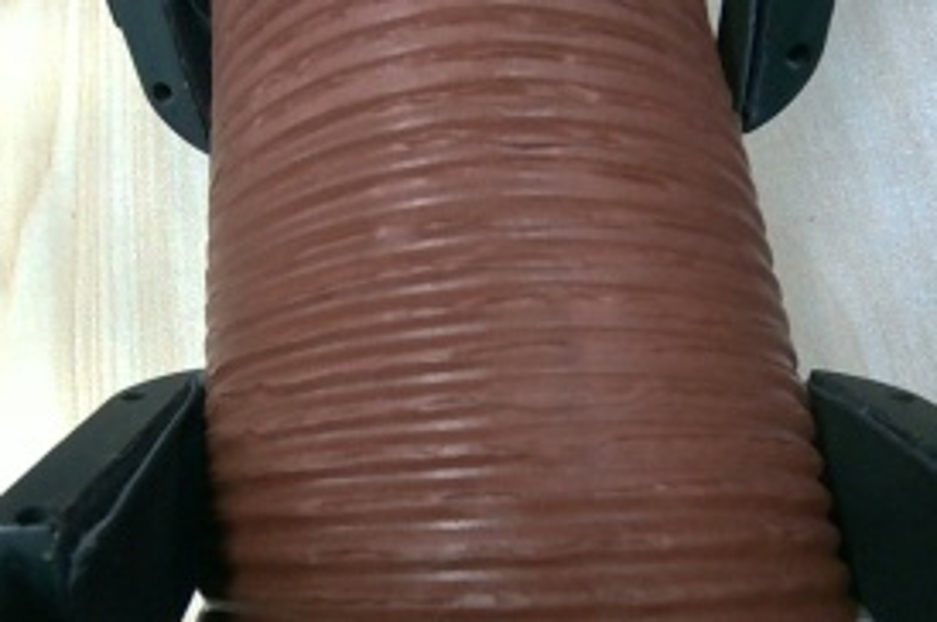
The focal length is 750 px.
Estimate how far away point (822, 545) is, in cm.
7.3
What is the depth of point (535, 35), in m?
0.069
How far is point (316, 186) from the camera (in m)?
0.072
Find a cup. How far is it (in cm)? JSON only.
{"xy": [490, 288], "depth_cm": 6.5}
